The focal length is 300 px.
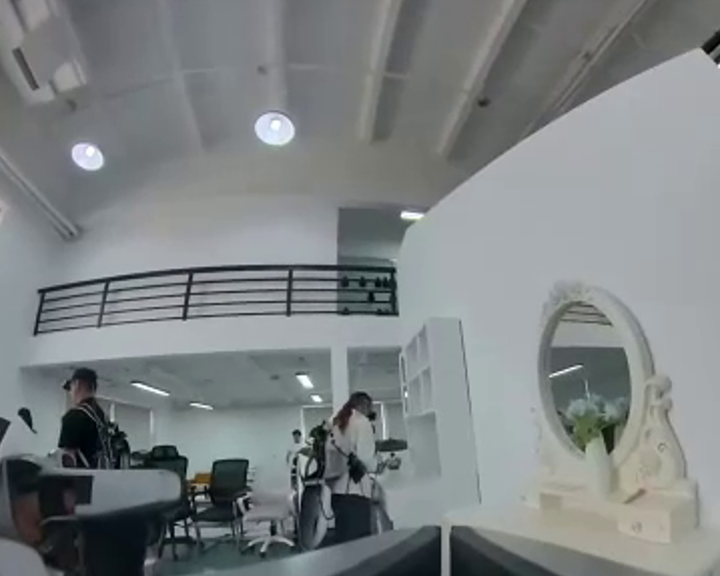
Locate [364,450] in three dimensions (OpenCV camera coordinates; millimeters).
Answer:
(-14, 1106, 1905)

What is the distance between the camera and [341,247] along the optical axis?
563.8 centimetres

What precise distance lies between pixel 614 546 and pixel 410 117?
628.7 cm

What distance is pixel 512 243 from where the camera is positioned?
147.3 centimetres

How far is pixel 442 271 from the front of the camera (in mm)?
2579

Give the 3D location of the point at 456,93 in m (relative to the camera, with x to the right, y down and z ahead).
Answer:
(1.419, -3.383, 4.820)

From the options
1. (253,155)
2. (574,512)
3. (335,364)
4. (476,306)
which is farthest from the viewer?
(253,155)

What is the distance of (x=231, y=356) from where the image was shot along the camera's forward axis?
4.312 m

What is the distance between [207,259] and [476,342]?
4480 mm

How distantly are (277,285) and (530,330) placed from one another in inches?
157.43

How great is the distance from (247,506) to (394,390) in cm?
271.4

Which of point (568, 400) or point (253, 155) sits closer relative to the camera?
point (568, 400)

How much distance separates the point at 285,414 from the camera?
5552 mm

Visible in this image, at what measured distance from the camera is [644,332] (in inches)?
24.99

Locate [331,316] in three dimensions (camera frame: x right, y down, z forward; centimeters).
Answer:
(-39.6, 38.2, 432.1)

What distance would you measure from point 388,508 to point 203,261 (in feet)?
15.102

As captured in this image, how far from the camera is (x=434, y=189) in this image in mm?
5785

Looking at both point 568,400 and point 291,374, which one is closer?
point 568,400

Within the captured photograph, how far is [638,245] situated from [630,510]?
785 millimetres

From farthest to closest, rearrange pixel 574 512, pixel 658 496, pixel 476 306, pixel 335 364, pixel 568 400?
1. pixel 335 364
2. pixel 476 306
3. pixel 568 400
4. pixel 574 512
5. pixel 658 496

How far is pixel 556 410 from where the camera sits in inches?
38.19

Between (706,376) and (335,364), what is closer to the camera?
(706,376)

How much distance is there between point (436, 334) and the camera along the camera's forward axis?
6.695 ft
